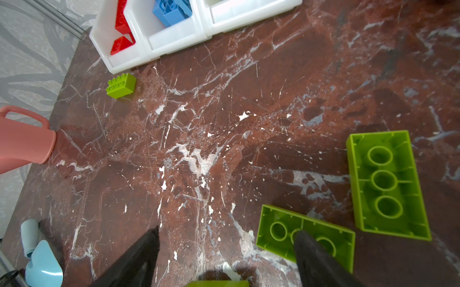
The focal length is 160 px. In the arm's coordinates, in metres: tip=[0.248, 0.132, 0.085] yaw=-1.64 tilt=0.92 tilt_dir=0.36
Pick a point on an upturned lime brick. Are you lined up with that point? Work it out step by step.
Upturned lime brick: pixel (276, 231)
Spot straight below the gripper: (259, 224)
Error right in the picture ≈ 0.019 m
Error up in the picture ≈ -0.003 m
Picture right, in the arm's axes = (cos(yaw), sin(yaw)) = (cos(-1.64), sin(-1.64)) = (-0.069, -0.998)
Picture up, in the arm's axes = (-sin(yaw), cos(yaw)) = (0.998, -0.069)
Move = error right · picture right + error up · picture up = 0.019 · (-0.069, -0.998) + (-0.003) · (0.998, -0.069) = (-0.004, -0.019) m
New position = tip + move = (0.248, 0.132) + (-0.004, -0.019) = (0.244, 0.113) m
Length of the move = √((-0.004)² + (-0.019)²) = 0.019 m
Lined up (within 0.02 m)? 0.019 < 0.02, so yes
